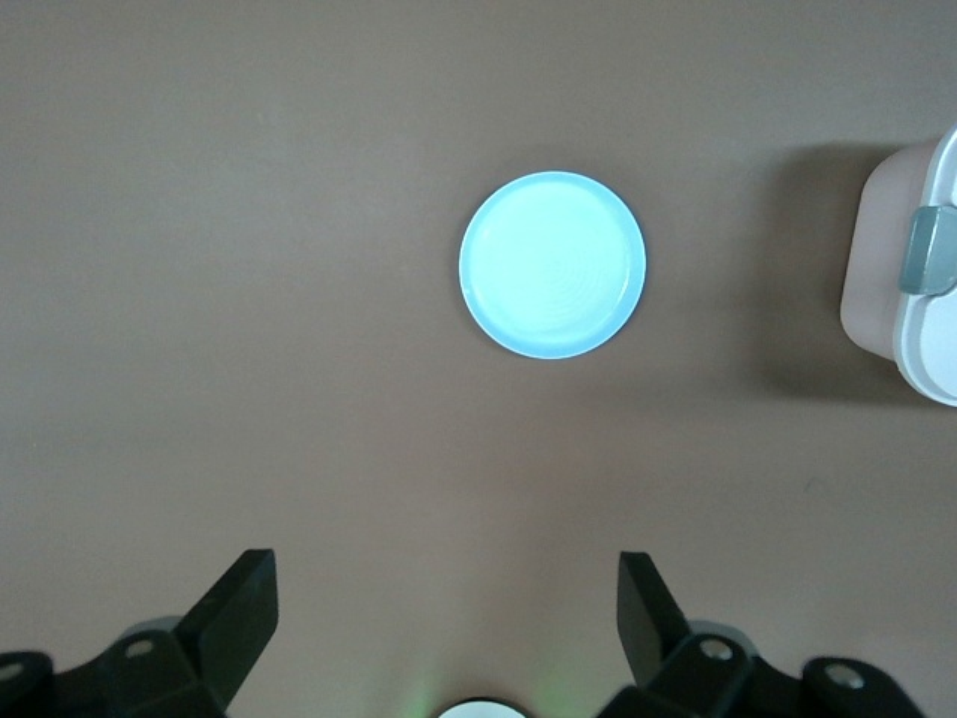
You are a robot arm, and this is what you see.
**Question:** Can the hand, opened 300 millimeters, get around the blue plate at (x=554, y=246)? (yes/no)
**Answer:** Yes.

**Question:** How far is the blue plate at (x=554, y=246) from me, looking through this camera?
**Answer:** 584 millimeters.

